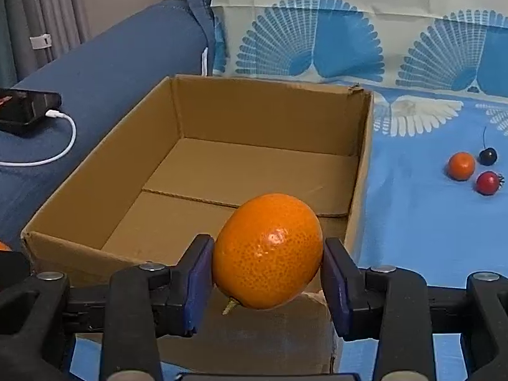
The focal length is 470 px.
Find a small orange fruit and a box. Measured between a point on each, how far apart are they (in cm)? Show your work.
Small orange fruit: pixel (267, 250), depth ≈ 12.5 cm
Box: pixel (202, 146), depth ≈ 66.2 cm
Difference across the image ≈ 9.7 cm
Depth difference = 66.2 - 12.5 = 53.7 cm
Total distance = sqrt(difference across the image^2 + depth difference^2) = sqrt(9.7^2 + 53.7^2) = 54.6 cm
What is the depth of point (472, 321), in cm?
8.1
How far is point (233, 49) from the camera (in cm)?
85.8
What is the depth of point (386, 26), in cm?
77.4
